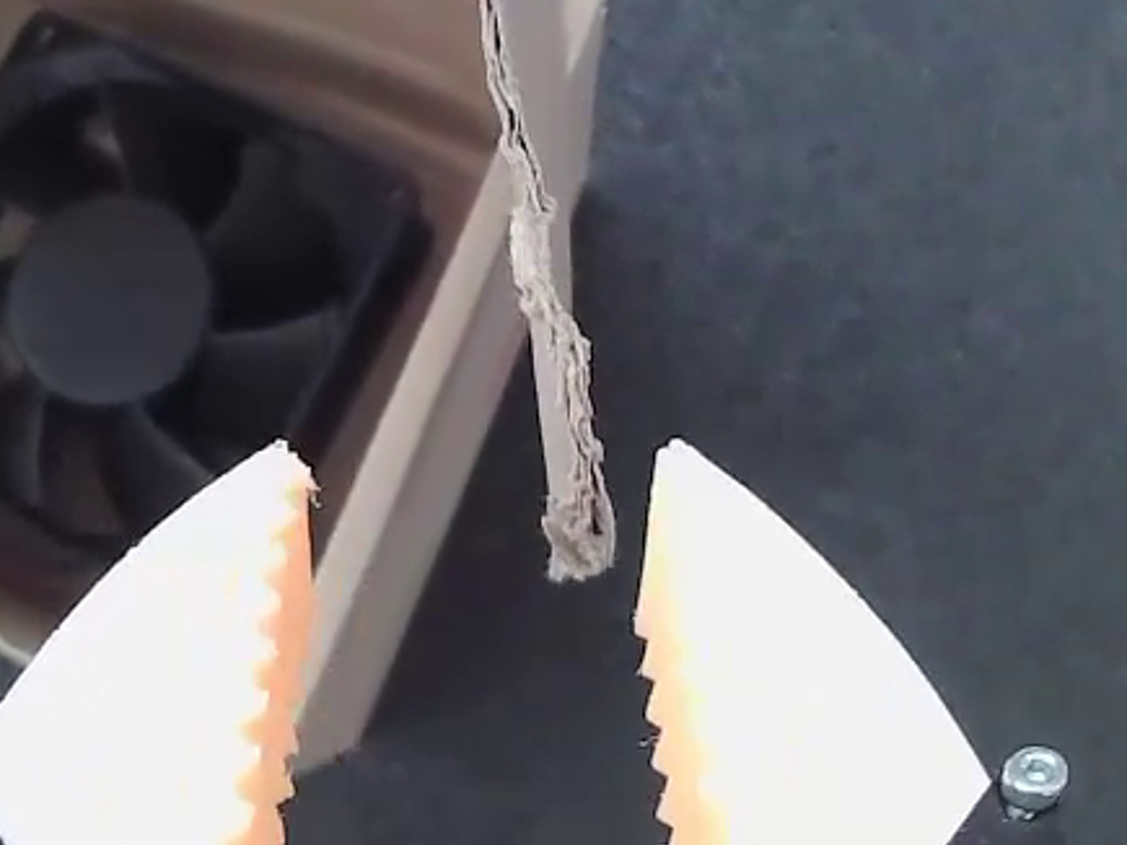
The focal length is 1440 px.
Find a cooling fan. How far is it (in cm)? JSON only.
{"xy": [143, 278], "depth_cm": 26.5}
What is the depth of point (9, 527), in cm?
25.4
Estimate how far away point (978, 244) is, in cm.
28.9
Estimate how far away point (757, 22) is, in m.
0.307
